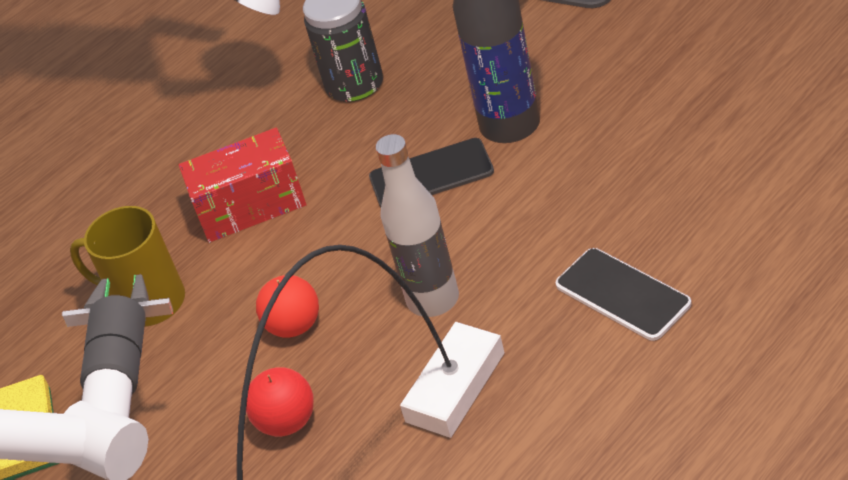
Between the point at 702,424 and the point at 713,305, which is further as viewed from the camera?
the point at 713,305

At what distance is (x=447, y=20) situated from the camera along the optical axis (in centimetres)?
207.4

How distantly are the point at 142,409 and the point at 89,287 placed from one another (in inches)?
8.54

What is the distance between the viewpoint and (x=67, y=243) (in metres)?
1.91

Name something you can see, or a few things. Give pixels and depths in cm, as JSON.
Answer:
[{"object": "jar", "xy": [343, 48], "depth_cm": 192.6}, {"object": "mug", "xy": [143, 260], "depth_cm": 171.9}]

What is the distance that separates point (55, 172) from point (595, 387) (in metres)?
0.80

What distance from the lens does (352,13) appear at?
1906 millimetres

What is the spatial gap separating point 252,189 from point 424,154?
0.21 m

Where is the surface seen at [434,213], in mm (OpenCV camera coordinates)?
(11, -28, 1624)

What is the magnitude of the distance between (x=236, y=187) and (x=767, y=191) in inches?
23.96

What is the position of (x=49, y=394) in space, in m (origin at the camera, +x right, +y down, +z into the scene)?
(-0.415, 0.171, 1.726)

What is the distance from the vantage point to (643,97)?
1.90m

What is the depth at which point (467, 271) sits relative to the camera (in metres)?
1.75

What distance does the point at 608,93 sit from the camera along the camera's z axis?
1912 mm

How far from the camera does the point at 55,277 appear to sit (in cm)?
186.9

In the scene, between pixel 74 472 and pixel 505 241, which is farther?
pixel 505 241

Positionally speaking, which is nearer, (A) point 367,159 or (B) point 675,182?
(B) point 675,182

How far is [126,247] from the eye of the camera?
1.80 meters
